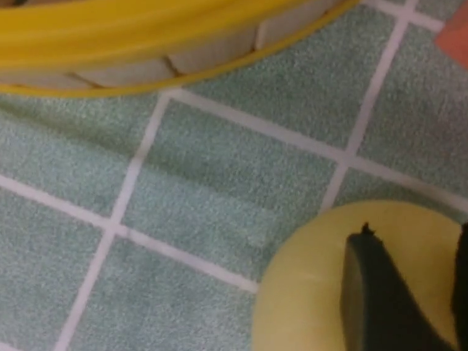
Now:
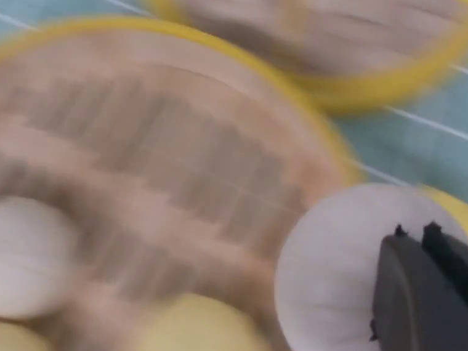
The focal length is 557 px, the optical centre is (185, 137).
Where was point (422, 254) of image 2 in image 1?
on the gripper
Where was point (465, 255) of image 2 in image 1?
on the gripper
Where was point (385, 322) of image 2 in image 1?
on the gripper
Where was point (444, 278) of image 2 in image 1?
on the gripper
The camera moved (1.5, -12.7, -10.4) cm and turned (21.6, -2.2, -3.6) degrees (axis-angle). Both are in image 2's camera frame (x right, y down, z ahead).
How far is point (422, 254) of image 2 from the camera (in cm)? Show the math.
Match in image 1: it moves with the camera, so can't triangulate
Estimated depth ≈ 10.7 cm
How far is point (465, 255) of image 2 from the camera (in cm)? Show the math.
Match in image 1: it moves with the camera, so can't triangulate
Estimated depth ≈ 10.6 cm
